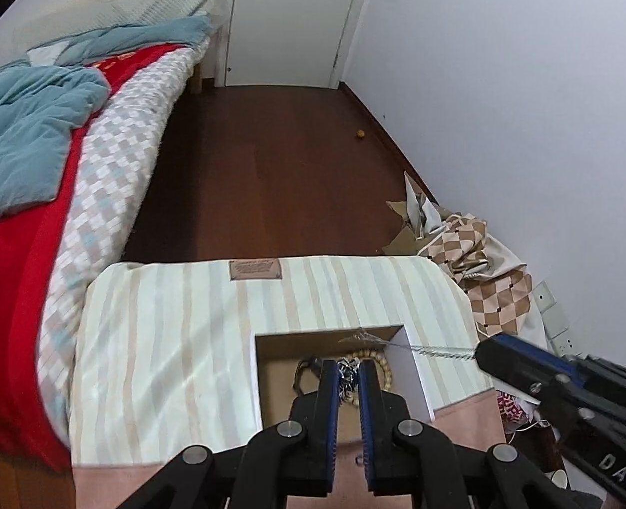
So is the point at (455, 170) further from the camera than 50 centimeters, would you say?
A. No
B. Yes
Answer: B
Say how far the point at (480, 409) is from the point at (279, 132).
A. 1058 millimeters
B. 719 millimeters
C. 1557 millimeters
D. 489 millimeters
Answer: C
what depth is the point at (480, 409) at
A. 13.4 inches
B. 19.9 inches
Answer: A
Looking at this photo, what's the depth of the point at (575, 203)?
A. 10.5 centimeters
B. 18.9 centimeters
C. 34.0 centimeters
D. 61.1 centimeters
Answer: D
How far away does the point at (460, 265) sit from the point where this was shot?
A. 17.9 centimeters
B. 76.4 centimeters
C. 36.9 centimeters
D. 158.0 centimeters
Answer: B
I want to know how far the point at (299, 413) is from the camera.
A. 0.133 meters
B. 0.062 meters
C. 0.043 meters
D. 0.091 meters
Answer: D
